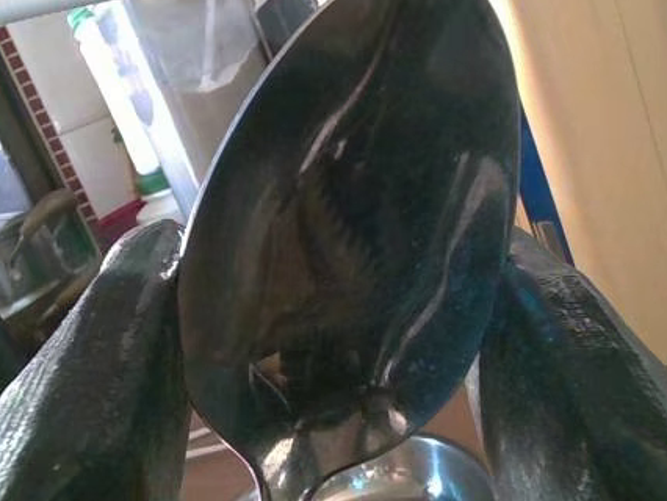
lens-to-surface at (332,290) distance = 0.084m
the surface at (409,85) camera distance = 0.075m
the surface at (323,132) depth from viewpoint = 0.075m
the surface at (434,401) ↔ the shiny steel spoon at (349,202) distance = 0.031m
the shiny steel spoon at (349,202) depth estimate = 0.080m
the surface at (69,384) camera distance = 0.061m
